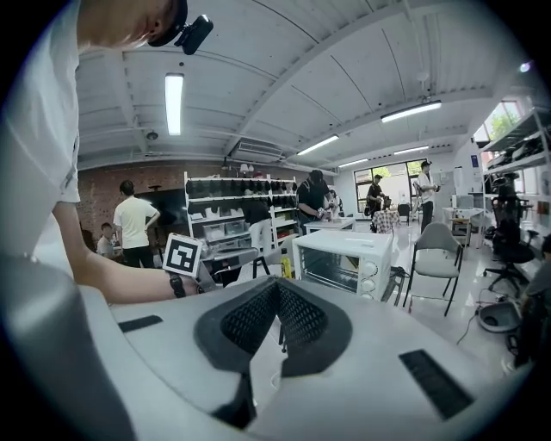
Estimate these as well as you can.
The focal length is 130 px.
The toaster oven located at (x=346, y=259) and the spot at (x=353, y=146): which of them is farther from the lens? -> the spot at (x=353, y=146)
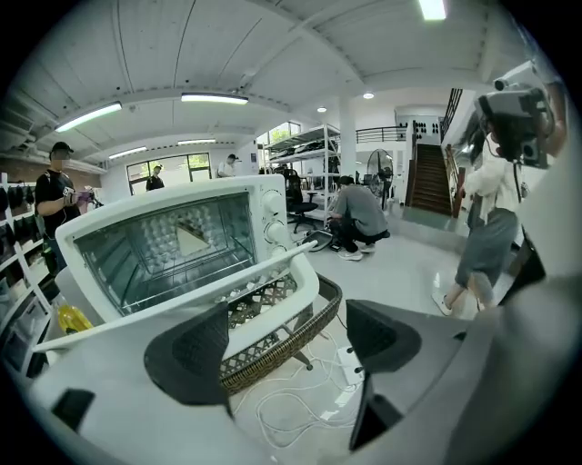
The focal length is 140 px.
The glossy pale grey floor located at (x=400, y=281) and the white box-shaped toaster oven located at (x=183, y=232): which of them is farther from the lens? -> the glossy pale grey floor
